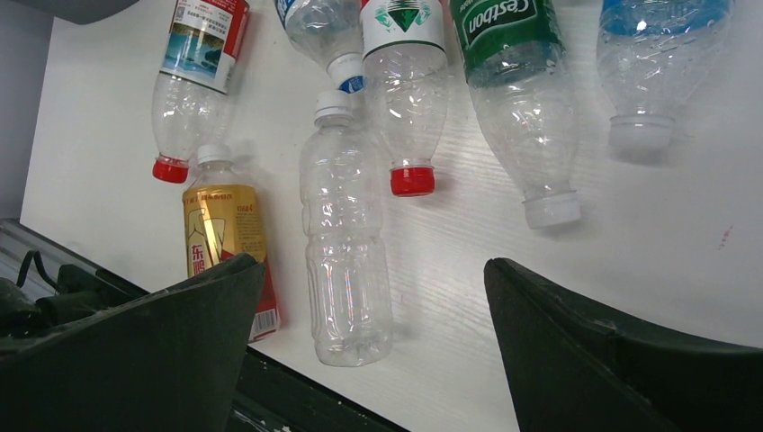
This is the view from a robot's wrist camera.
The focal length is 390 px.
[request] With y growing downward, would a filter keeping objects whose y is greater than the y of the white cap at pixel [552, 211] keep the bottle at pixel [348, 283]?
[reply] Yes
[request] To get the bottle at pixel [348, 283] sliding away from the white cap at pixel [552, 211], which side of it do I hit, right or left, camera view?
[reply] Right
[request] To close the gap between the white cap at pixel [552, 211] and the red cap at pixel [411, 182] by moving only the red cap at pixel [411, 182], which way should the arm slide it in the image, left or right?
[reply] Right
